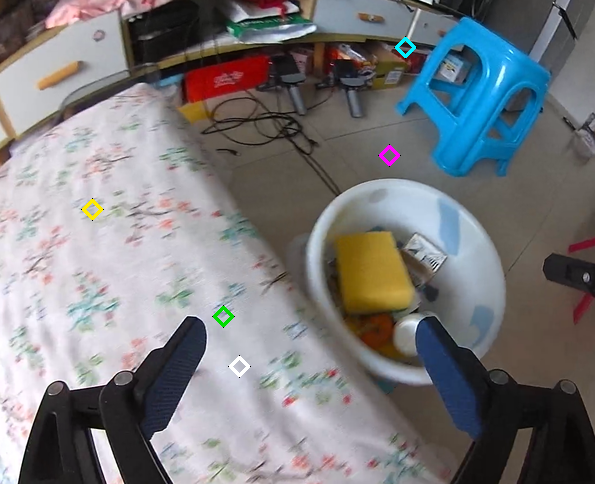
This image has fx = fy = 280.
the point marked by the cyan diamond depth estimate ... 96.3 centimeters
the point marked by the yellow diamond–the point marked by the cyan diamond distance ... 133.4 centimeters
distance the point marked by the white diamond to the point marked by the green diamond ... 3.3 centimeters
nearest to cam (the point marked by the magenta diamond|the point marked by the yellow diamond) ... the point marked by the yellow diamond
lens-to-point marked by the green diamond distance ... 16.8 centimeters
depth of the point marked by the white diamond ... 15.4 centimeters
